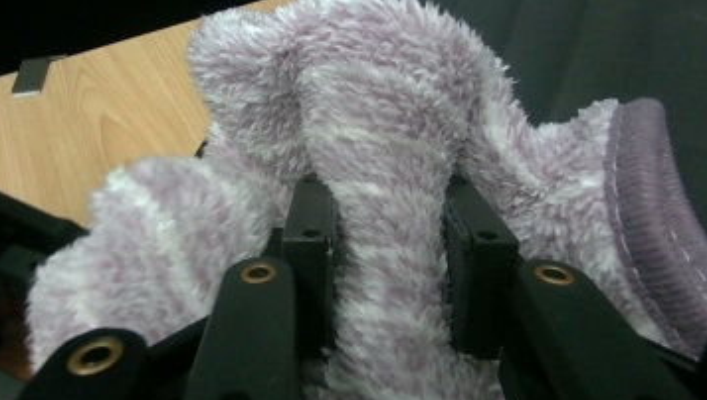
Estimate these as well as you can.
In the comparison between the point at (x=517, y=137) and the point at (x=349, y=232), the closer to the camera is the point at (x=349, y=232).
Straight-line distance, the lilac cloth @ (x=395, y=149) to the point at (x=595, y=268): 5.9 cm.
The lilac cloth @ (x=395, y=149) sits 9.5 cm from the camera.
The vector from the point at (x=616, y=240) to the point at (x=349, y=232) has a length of 6.8 cm.
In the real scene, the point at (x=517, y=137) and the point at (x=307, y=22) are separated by 6.6 cm, point to point.
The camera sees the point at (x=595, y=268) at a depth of 10.8 cm.
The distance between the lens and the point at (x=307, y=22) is 10.0 cm.
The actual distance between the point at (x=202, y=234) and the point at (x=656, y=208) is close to 11.5 cm.
